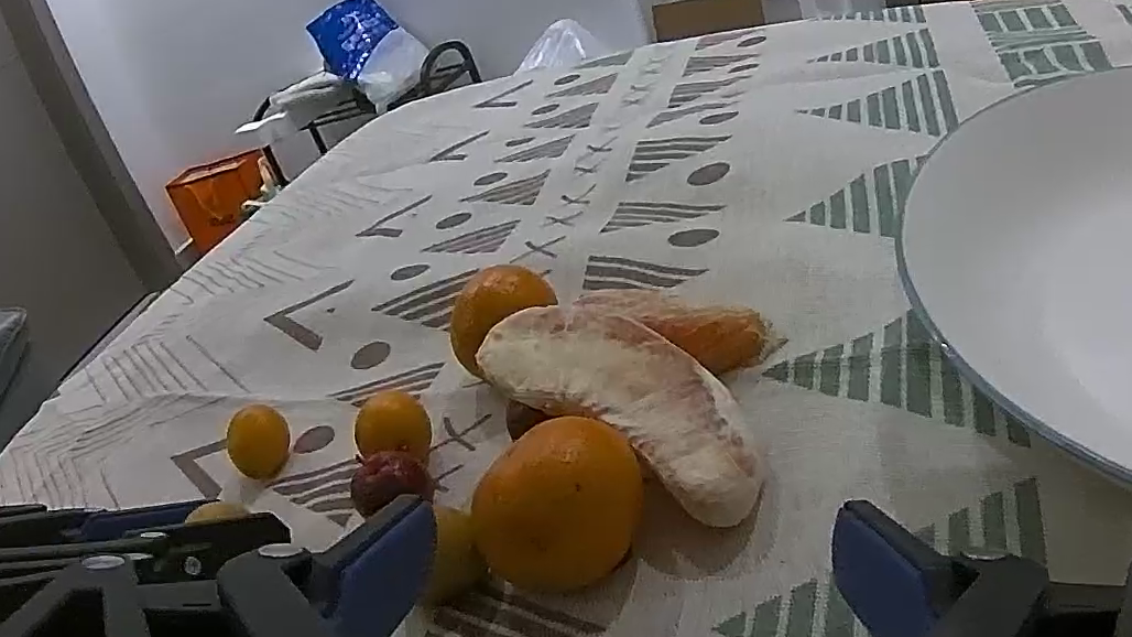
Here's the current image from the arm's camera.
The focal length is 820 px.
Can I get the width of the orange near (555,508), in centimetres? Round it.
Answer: 4
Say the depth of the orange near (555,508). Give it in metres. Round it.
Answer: 0.18
